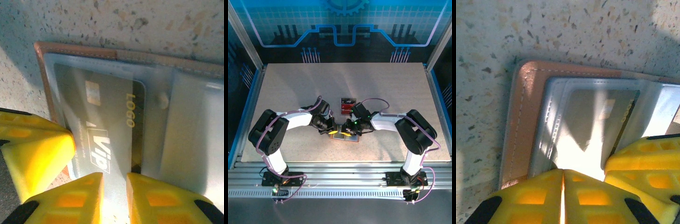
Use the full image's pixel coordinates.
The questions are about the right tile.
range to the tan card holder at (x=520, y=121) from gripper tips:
4cm
